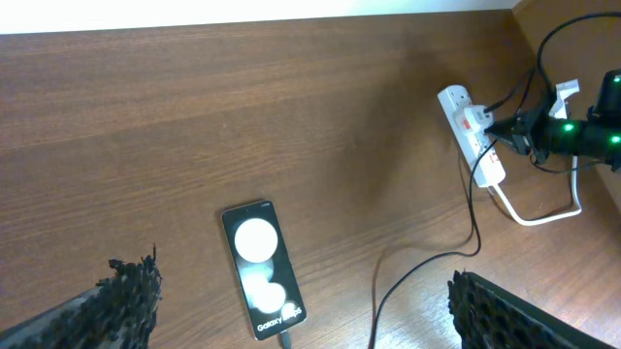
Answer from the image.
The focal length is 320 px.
**Tool frame: the phone at (277, 310)'s up/down offset from the tool axis, in centimetres?**
That's 25.7 cm down, gripper frame.

**I need the approach-axis distance from the fingertips to the phone at (277, 310). Report lengths in centimetres.**
Around 21.1 cm forward.

**Test item: indicate whether the phone at (277, 310) is located left or right of the gripper.**
For the phone at (277, 310), it's left.

